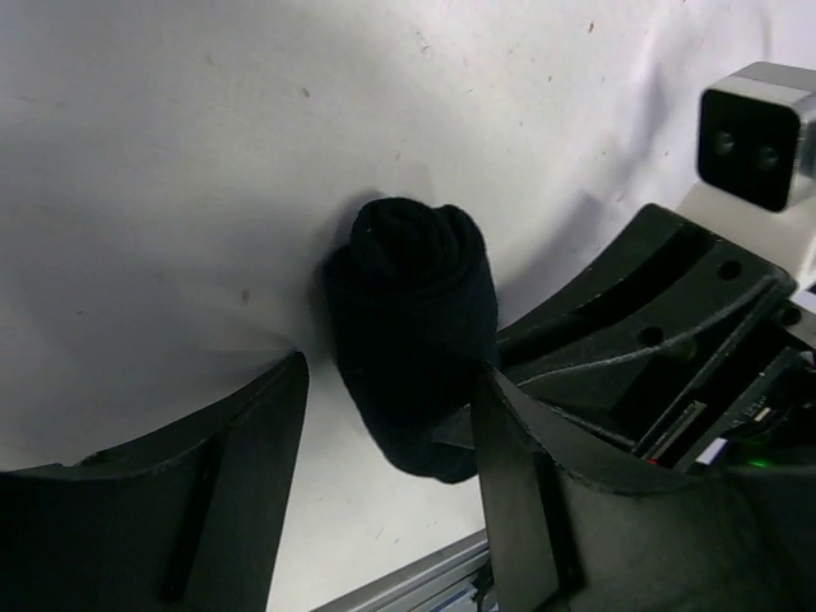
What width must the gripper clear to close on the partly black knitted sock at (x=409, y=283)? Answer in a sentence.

The real width of the partly black knitted sock at (x=409, y=283) is roughly 1.9in.

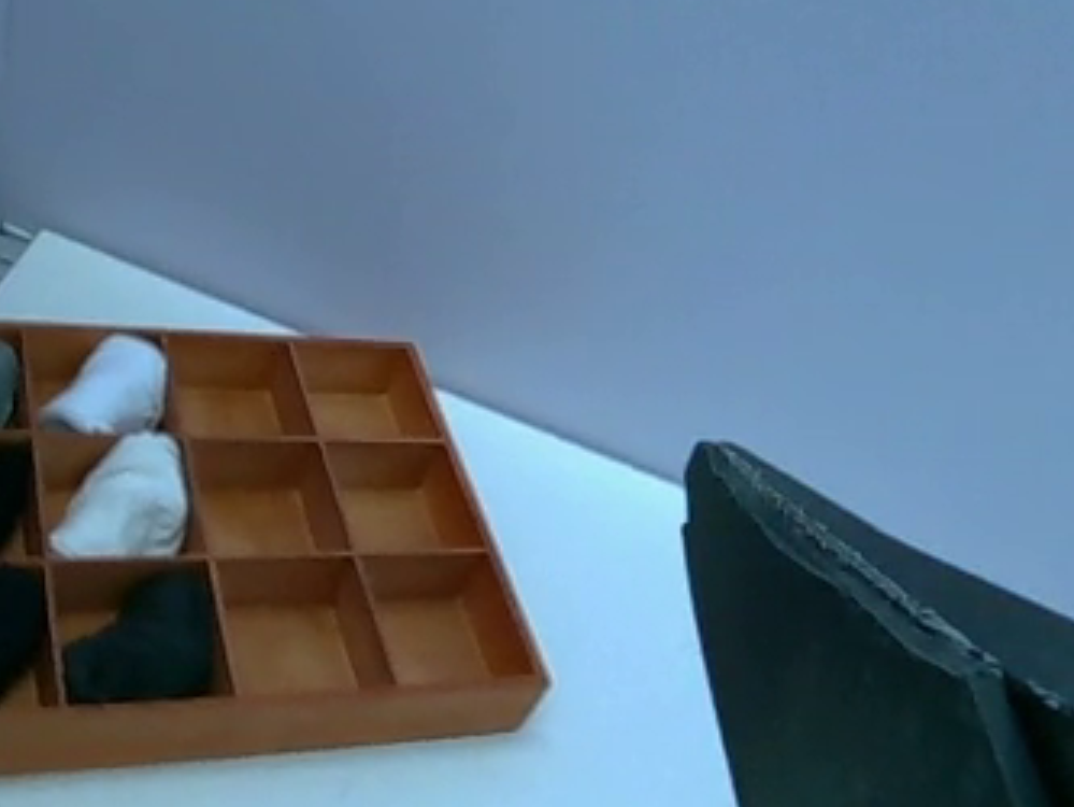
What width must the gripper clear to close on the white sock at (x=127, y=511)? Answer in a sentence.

The real width of the white sock at (x=127, y=511) is roughly 2.3in.

